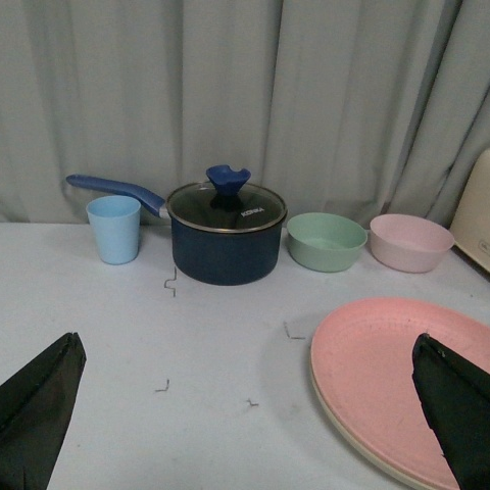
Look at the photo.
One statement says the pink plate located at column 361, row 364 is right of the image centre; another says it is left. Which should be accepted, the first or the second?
the first
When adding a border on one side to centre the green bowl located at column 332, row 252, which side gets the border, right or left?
right
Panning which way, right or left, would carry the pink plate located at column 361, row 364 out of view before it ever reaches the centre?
left
